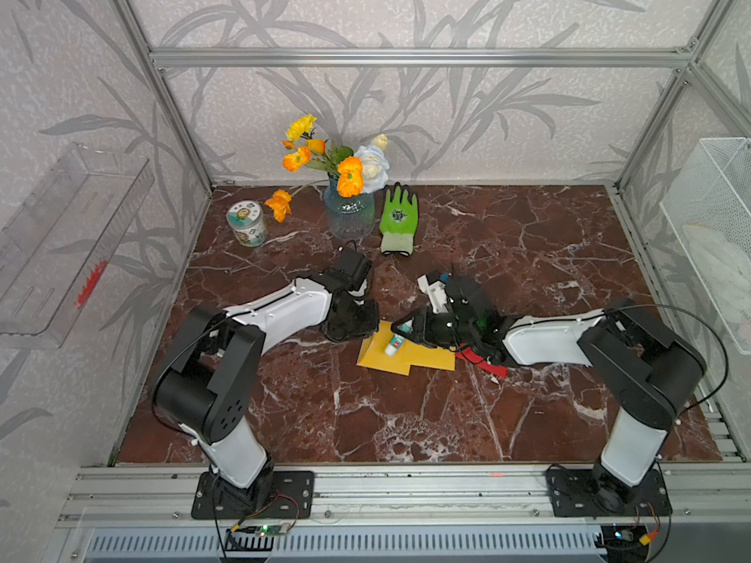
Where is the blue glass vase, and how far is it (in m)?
(355, 215), 1.034 m
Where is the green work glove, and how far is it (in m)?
(398, 223), 1.138 m
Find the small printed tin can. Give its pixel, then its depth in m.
(248, 223), 1.048 m
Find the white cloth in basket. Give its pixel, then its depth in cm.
(735, 286), 77.0 cm
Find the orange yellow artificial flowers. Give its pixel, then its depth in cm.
(364, 170), 79.7 cm
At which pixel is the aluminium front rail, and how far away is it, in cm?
(714, 495), 76.5 cm
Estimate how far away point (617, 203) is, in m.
1.22
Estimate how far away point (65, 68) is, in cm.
75.1
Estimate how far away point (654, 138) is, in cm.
111.1
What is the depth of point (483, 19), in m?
0.92
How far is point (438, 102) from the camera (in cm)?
107.6
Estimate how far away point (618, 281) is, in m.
1.03
